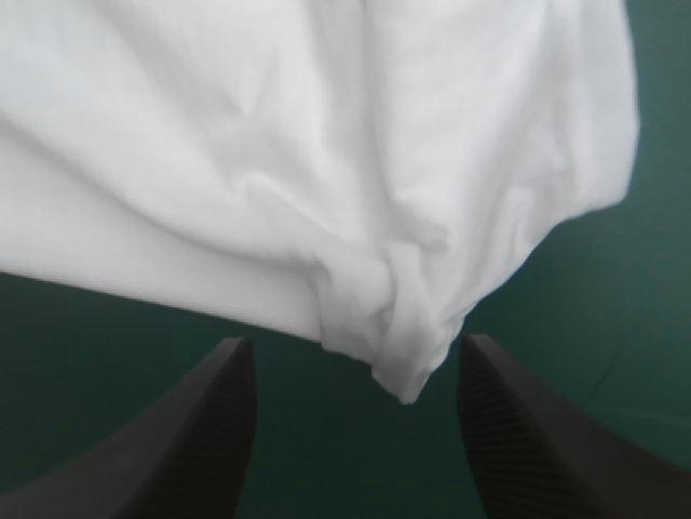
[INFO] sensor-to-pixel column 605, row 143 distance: 16.1 cm
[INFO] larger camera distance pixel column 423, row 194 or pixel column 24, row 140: Pixel column 24, row 140
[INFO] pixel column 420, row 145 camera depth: 16.8 cm
